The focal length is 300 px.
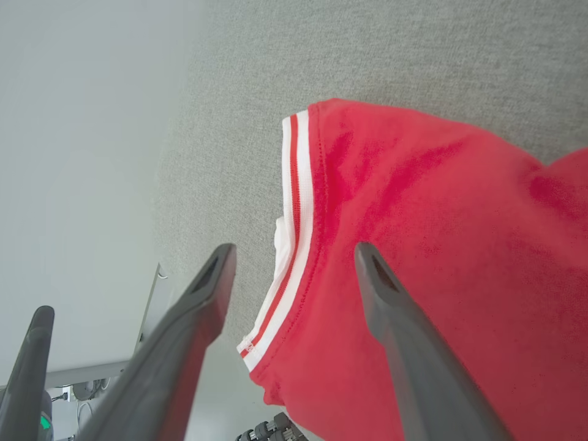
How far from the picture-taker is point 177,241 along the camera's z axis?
345 mm

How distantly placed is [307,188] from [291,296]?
5.6cm

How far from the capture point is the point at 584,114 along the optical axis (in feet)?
0.311

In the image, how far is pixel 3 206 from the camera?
71.2 centimetres

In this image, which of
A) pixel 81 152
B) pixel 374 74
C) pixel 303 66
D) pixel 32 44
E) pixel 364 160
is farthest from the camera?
pixel 81 152

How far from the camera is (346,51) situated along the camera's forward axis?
0.576 feet

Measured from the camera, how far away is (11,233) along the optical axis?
756 mm

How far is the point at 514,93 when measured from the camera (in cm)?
11.1

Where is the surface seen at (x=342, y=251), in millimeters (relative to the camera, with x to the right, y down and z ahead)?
(22, 14, 137)

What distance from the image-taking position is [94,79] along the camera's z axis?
0.676 metres

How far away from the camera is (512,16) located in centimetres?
11.4

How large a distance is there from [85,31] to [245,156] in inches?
25.01

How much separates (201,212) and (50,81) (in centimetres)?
62.5

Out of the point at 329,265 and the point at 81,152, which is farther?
the point at 81,152

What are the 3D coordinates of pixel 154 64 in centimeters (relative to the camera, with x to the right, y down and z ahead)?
(-32.6, -36.5, 70.3)

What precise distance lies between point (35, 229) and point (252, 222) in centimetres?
84.3

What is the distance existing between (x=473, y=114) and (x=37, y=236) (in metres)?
1.007

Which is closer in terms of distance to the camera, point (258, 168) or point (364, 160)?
point (364, 160)

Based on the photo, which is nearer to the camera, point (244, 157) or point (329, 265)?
point (329, 265)

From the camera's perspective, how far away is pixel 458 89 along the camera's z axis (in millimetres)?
126

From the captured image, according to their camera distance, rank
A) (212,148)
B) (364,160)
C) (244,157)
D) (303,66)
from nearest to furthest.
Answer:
(364,160), (303,66), (244,157), (212,148)

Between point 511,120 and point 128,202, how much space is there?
0.887 m

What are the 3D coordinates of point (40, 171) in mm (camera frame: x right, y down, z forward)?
(-605, -116, 720)
